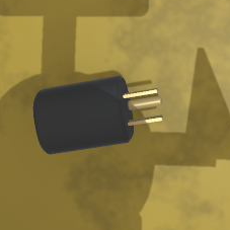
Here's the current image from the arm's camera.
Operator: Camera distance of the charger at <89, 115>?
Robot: 21.2cm
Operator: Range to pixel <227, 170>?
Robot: 24.3cm
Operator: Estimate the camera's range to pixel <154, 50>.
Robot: 23.7cm
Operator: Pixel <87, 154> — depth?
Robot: 25.1cm
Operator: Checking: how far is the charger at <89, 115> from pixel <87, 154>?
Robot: 4.5cm
